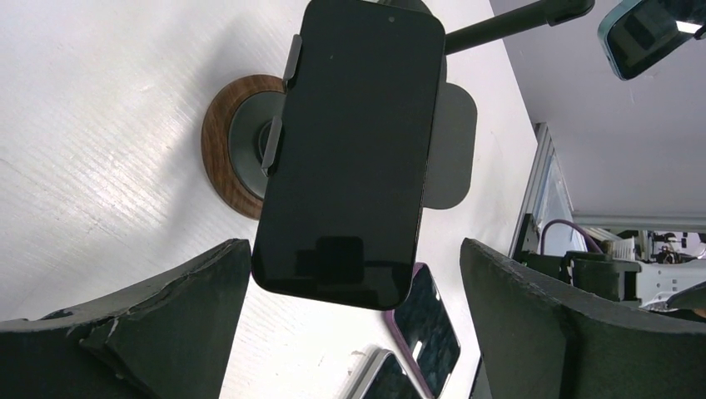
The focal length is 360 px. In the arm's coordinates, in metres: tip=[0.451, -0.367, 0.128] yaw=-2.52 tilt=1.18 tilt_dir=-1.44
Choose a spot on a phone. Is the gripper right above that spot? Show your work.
Phone: pixel (334, 251)
Going straight down, the gripper lands at: (333, 247)
Gap right in the image ≈ 0.001 m
Gap up in the image ≈ -0.002 m
Image right, in the arm's axes = (cos(yaw), sin(yaw)) = (cos(-2.52), sin(-2.52)) = (-0.813, -0.582)
Image up, in the arm's axes = (-sin(yaw), cos(yaw)) = (0.582, -0.813)
Move = gap right × image right + gap up × image up = 0.001 × (-0.813, -0.582) + (-0.002) × (0.582, -0.813) = (-0.002, 0.001) m
Goal = tip + move = (0.451, -0.367) + (-0.002, 0.001) = (0.449, -0.366) m
Distance to move = √((-0.002)² + 0.001²) = 0.002 m
Lined up (within 0.02 m)? 0.002 < 0.02, so yes
